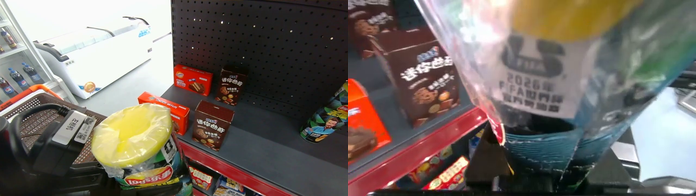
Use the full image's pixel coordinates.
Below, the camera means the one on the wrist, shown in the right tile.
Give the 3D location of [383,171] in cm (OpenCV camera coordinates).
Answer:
(-19.5, 10.0, 24.8)

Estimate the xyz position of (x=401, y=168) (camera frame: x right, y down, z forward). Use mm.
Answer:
(-181, 102, 264)

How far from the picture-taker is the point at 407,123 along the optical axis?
11.06 inches

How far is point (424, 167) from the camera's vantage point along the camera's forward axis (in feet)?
1.877

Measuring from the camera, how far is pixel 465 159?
59.1 cm

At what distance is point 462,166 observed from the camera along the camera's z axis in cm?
57.1

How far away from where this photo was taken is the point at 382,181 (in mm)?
246

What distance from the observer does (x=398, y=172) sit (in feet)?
0.856

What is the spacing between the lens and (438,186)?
0.521m

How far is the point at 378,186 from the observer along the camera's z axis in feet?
0.808
